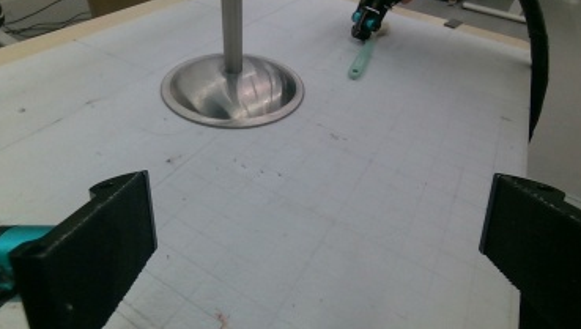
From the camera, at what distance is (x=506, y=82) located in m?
0.439

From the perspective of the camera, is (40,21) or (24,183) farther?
(40,21)

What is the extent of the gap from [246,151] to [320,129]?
0.249ft

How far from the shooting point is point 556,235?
7.0 centimetres

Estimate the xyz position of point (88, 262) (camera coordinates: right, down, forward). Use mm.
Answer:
(-39, 19, 65)

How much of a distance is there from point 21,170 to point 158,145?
0.099 meters

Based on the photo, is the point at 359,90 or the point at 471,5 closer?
the point at 359,90

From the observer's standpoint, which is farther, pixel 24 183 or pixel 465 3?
pixel 465 3

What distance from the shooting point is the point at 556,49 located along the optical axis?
7.984 feet

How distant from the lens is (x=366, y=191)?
269mm

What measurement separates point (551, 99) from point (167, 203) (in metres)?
2.262

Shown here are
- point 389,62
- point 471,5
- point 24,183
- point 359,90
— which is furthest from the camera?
point 471,5

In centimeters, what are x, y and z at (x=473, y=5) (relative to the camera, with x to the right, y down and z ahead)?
(155.1, -135.2, 292.4)

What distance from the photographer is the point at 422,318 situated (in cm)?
19.8

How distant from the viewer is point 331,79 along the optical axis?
0.396 metres

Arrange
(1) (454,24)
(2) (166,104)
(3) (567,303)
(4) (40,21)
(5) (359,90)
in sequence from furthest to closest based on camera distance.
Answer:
1. (4) (40,21)
2. (1) (454,24)
3. (5) (359,90)
4. (2) (166,104)
5. (3) (567,303)

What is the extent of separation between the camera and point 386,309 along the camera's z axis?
20.0 cm

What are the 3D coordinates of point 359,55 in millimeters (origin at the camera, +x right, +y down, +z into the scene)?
(89, -139, 441)

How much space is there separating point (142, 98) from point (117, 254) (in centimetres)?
29.0

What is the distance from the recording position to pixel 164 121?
30.8 centimetres

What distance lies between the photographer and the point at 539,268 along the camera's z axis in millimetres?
73

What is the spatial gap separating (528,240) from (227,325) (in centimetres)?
15.5

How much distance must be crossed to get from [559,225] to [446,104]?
34.3 centimetres
